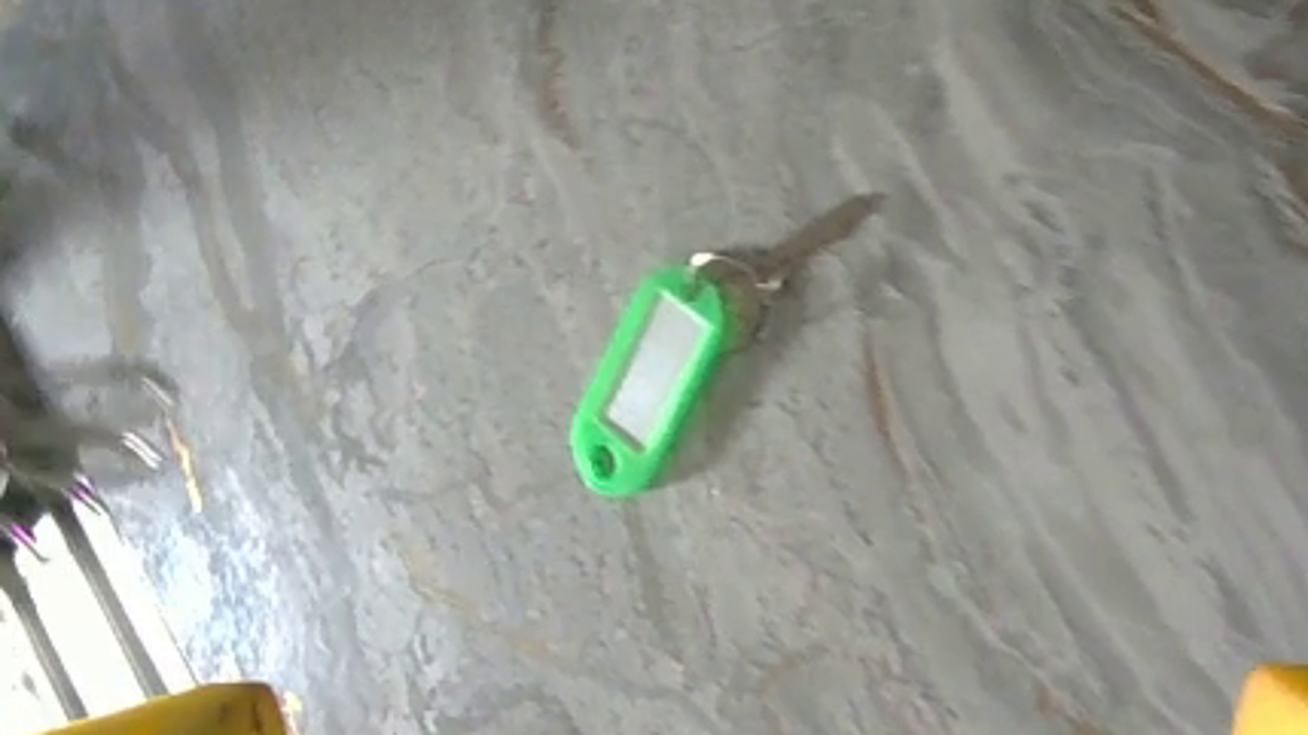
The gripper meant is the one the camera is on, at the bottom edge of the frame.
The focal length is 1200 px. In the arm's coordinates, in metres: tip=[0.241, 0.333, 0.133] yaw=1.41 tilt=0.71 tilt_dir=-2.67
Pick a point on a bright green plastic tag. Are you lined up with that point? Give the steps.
Bright green plastic tag: at (654, 373)
Spot straight below the gripper: (1074, 561)
Gap right in the image ~ -0.077 m
Gap up in the image ~ 0.034 m
Image right, in the arm's axes = (cos(yaw), sin(yaw)) = (cos(1.41), sin(1.41)) = (0.160, 0.987)
Image up, in the arm's axes = (-sin(yaw), cos(yaw)) = (-0.987, 0.160)
Move = gap right * image right + gap up * image up = -0.077 * (0.160, 0.987) + 0.034 * (-0.987, 0.160) = (-0.046, -0.071) m
Goal = tip + move = (0.241, 0.333) + (-0.046, -0.071) = (0.195, 0.262) m
Distance to move = sqrt((-0.046)**2 + (-0.071)**2) = 0.085 m
Lined up (within 0.02 m)? 0.085 >= 0.02, so no
